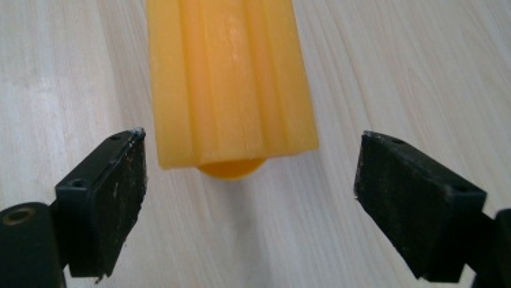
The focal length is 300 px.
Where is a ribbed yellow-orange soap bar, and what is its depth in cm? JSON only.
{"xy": [235, 118], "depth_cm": 12.7}
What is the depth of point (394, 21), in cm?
25.6
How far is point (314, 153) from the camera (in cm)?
22.1
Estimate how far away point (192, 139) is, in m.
0.12
